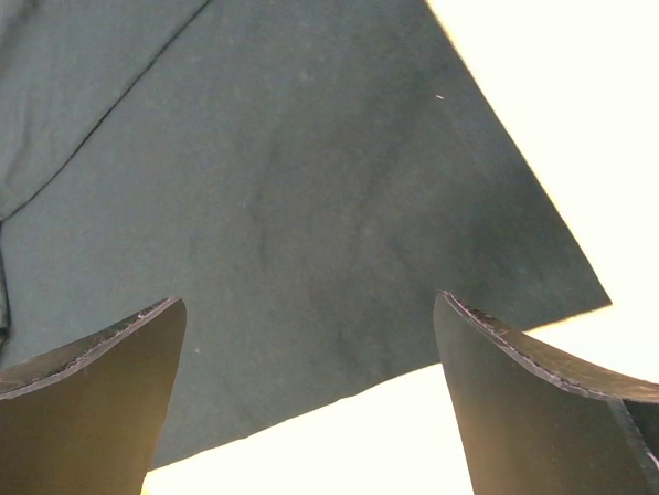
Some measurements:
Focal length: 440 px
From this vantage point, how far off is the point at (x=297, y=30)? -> roughly 24.0 cm
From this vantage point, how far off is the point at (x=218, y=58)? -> roughly 26.2 cm
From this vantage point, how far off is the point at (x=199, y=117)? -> roughly 27.5 cm
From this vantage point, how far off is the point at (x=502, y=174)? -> roughly 21.1 cm
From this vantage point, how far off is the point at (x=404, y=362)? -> roughly 24.8 cm
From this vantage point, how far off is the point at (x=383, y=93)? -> roughly 22.7 cm
